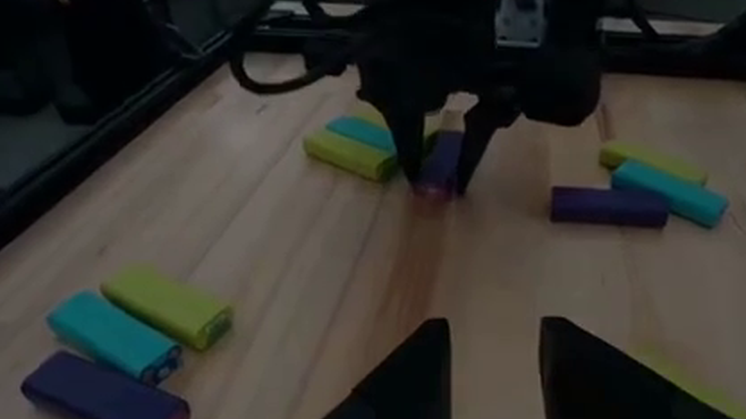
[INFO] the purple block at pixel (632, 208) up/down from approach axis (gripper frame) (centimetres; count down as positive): +5.2
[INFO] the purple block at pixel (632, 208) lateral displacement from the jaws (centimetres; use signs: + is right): +11.2
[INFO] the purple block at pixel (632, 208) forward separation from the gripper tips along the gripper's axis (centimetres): 26.8
